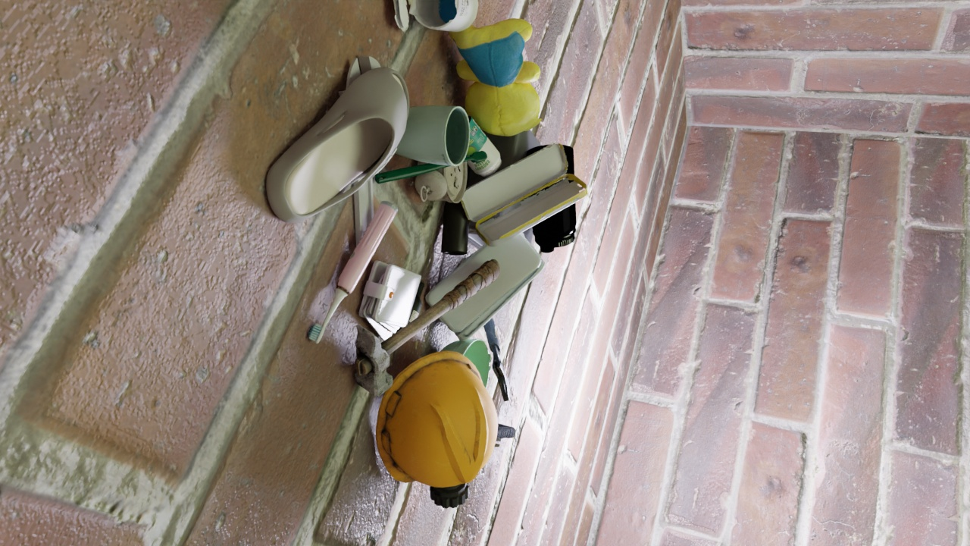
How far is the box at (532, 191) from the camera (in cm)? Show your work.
Edge pixels: (464, 195), (586, 194)
Physical size across the view ≈ 20.9 cm
Size in the image = √((586 − 464)² + (195 − 194)²) = 122 px
Focal length ≈ 700 px
Distance from the camera = focal length × physical size / size in the image = 700 × 20.9 / 122 = 119.9 cm
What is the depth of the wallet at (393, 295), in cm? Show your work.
Edge pixels: (401, 267), (382, 339)
Physical size across the view ≈ 11.2 cm
Size in the image = √((401 − 382)² + (339 − 267)²) = 74 px
Distance from the camera = focal length × physical size / size in the image = 700 × 11.2 / 74 = 105.9 cm
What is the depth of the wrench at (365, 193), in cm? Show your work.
Edge pixels: (364, 56), (356, 242)
Physical size across the view ≈ 25.6 cm
Size in the image = √((364 − 356)² + (242 − 56)²) = 186 px
Distance from the camera = focal length × physical size / size in the image = 700 × 25.6 / 186 = 96.3 cm
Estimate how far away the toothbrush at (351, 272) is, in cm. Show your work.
Edge pixels: (390, 204), (313, 342)
Physical size across the view ≈ 21.4 cm
Size in the image = √((390 − 313)² + (342 − 204)²) = 158 px
Distance from the camera = focal length × physical size / size in the image = 700 × 21.4 / 158 = 94.8 cm
